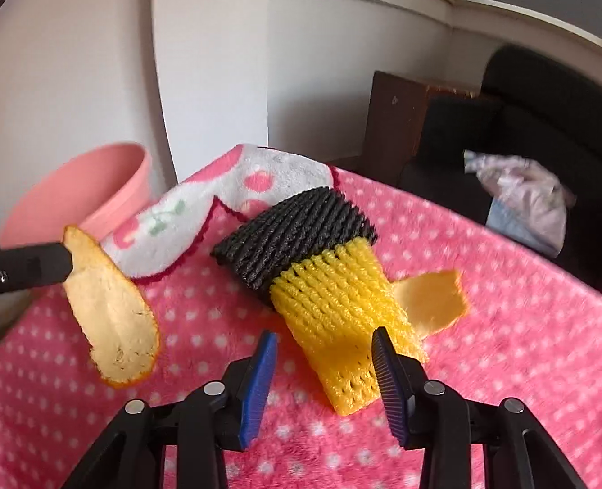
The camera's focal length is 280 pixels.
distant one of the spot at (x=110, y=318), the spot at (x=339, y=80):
The spot at (x=339, y=80).
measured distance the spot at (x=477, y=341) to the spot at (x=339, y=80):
109.6 centimetres.
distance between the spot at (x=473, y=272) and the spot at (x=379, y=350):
12.6 centimetres.
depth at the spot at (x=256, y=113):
68.9 centimetres.
